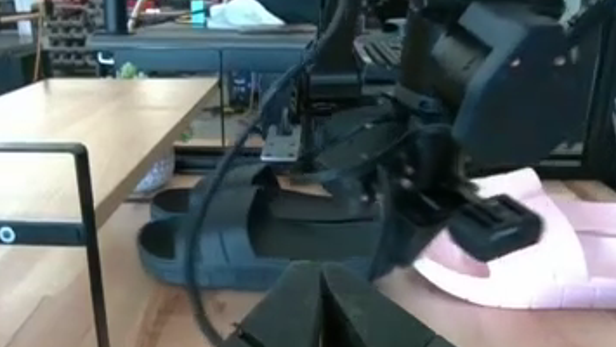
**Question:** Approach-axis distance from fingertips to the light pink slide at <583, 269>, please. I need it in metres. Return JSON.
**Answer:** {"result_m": 0.305}

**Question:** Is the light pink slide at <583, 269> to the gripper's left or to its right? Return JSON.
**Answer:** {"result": "right"}

